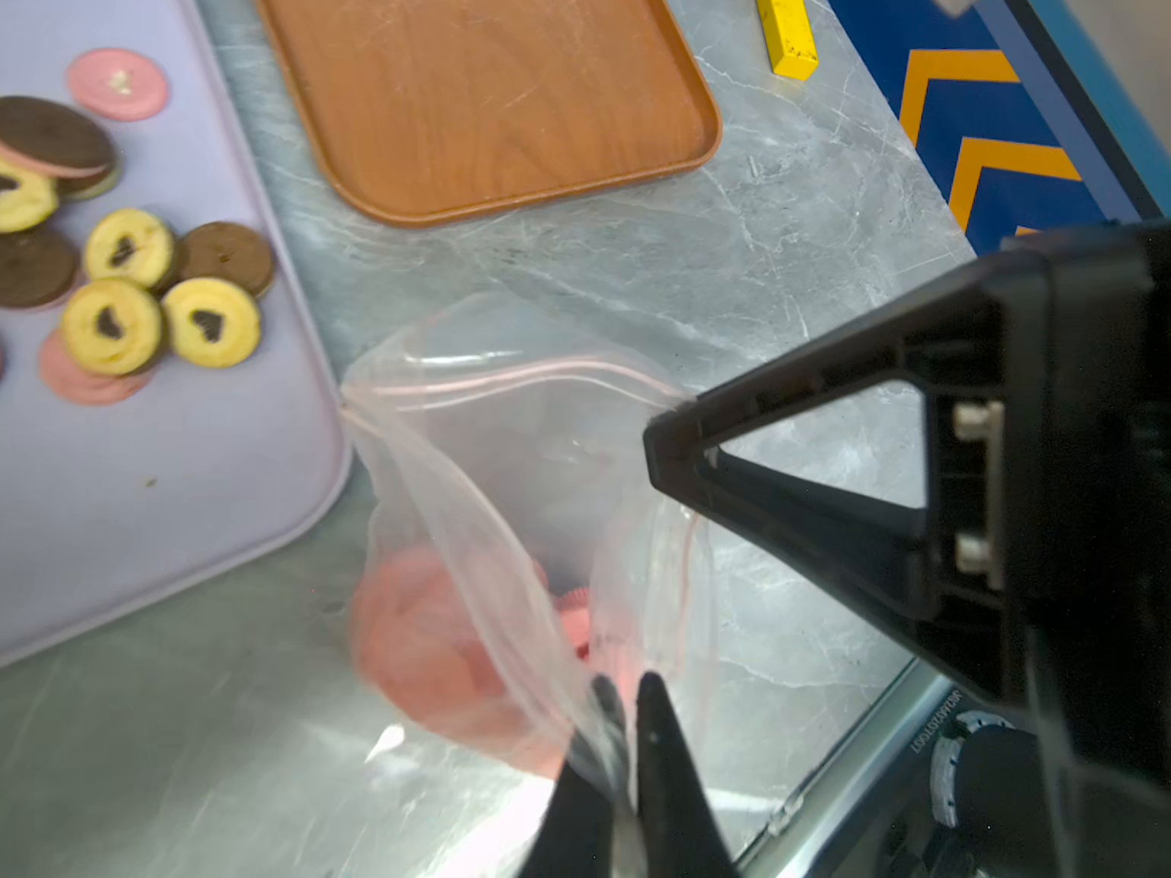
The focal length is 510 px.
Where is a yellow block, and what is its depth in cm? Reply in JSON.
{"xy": [786, 53], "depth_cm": 34.8}
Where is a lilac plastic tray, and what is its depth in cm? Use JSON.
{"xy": [78, 510], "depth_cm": 17.2}
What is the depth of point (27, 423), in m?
0.17
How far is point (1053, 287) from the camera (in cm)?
7.0
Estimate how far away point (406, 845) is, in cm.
18.2
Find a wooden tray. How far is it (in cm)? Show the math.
Location: (490, 88)
Edges: (291, 94), (710, 94)
Size in the image = 710 - 291 = 419 px
Physical size ≈ 22.3 cm
Depth = focal length · physical size / size in the image = 510 · 22.3 / 419 = 27.1 cm
